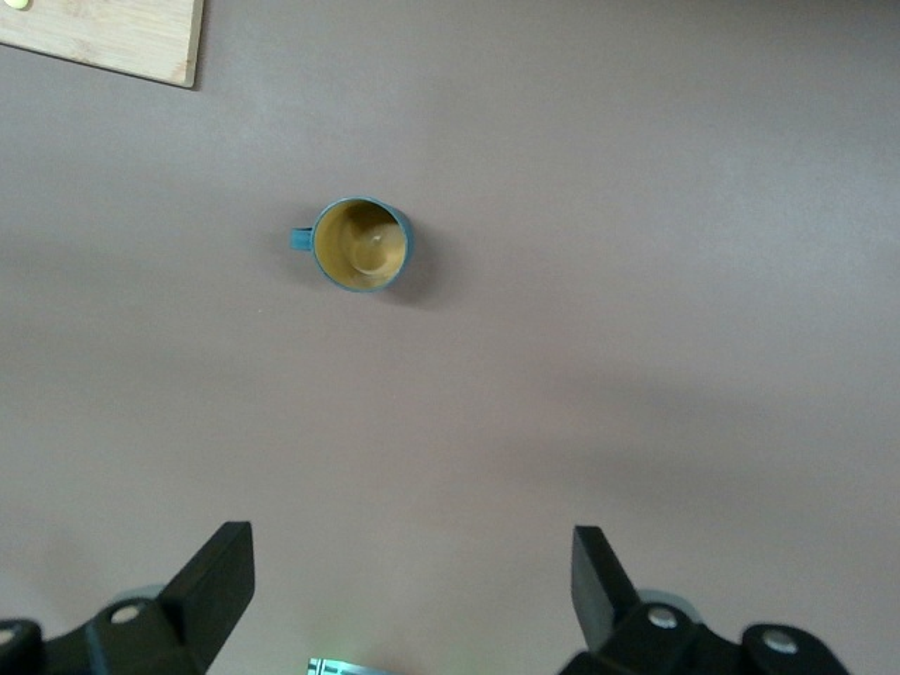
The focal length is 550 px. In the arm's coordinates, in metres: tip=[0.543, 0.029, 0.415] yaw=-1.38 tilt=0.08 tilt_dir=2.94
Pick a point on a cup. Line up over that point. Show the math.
Cup: pixel (357, 239)
Spot straight below the gripper: (452, 320)
Offset right in the image ≈ -0.094 m
Offset up in the image ≈ 0.084 m
Image right, in the arm's axes = (cos(yaw), sin(yaw)) = (cos(-1.38), sin(-1.38)) = (0.190, -0.982)
Image up, in the arm's axes = (-sin(yaw), cos(yaw)) = (0.982, 0.190)
Move = offset right · image right + offset up · image up = -0.094 · (0.190, -0.982) + 0.084 · (0.982, 0.190) = (0.065, 0.108) m
New position = tip + move = (0.543, 0.029) + (0.065, 0.108) = (0.608, 0.137) m
Length of the move = √(0.065² + 0.108²) = 0.126 m
Lined up before moving (within 0.02 m)? 0.126 ≥ 0.02, so no
